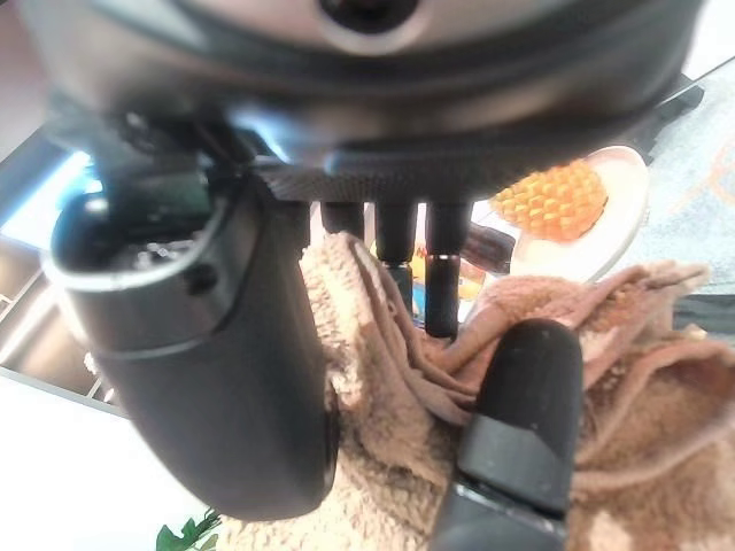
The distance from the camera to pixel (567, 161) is 0.064 m.
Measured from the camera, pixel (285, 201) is 0.094 m away.
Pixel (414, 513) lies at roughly 0.090 m from the camera.
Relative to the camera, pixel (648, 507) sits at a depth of 0.088 m.
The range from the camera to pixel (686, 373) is 0.093 m.
